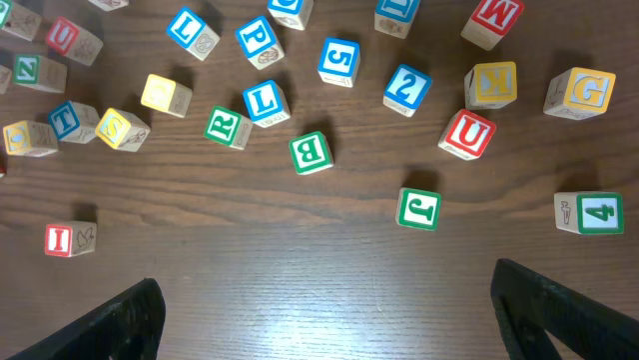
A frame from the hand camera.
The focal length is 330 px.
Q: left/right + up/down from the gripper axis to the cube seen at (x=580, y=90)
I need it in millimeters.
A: right 199 millimeters, up 31 millimeters
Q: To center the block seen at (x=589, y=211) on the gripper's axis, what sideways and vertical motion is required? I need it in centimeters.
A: right 20.4 centimeters, down 5.1 centimeters
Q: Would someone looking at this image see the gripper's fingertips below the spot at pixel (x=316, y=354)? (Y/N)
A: N
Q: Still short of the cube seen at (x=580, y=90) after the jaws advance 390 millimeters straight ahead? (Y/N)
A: N
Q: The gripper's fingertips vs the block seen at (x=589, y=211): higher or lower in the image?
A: lower
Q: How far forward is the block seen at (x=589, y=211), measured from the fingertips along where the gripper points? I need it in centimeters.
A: 13.8 centimeters
